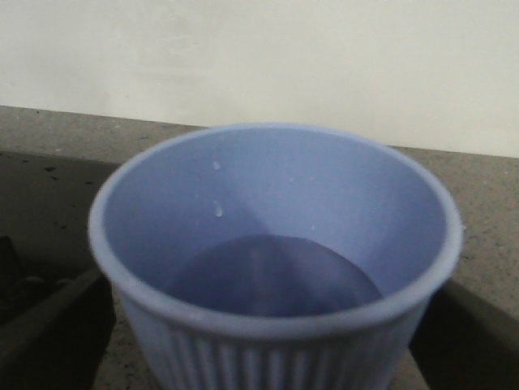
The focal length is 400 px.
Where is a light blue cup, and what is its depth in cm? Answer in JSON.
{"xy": [209, 187], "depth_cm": 12.0}
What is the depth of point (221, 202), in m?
0.123
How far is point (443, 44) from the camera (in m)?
0.311
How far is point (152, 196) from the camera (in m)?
0.107
